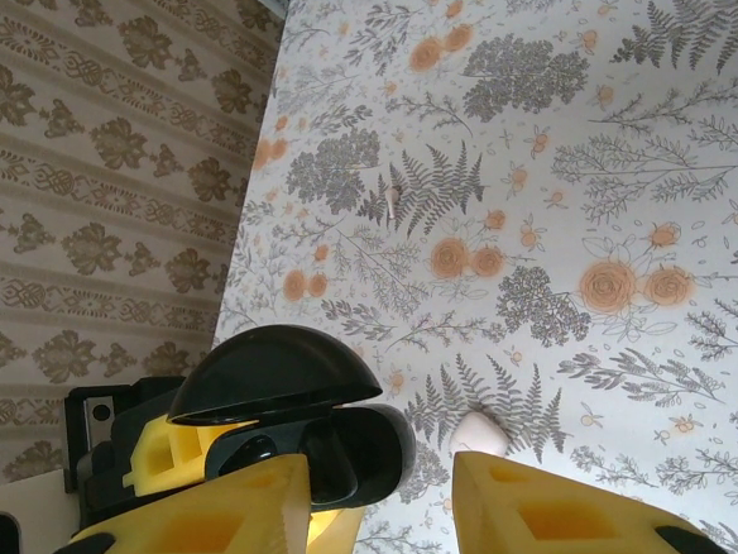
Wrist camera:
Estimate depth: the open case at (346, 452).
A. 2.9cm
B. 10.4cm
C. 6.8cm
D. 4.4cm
B.
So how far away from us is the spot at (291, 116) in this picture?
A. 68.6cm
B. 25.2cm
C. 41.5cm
A.
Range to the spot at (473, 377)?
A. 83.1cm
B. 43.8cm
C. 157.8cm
B.
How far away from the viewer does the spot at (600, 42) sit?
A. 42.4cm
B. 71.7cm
A.
